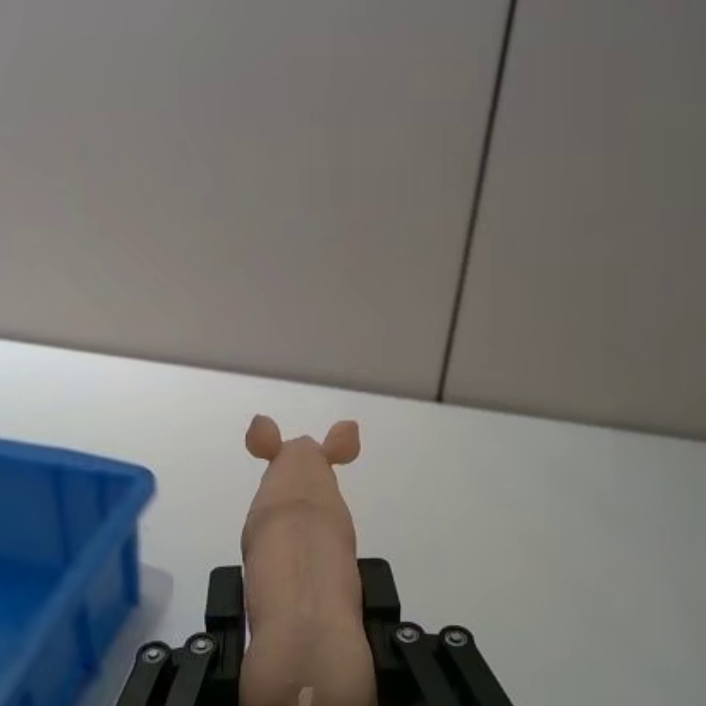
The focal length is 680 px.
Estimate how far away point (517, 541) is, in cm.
41.1
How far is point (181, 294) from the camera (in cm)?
56.7
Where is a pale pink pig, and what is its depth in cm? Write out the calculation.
Pixel: (301, 517)
Edge pixels: (244, 572), (356, 572)
Apparent size = 356 - 244 = 112 px
Actual size ≈ 2.6 cm
Depth = focal length × actual size / apparent size = 680 × 2.6 / 112 = 15.8 cm
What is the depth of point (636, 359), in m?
0.506
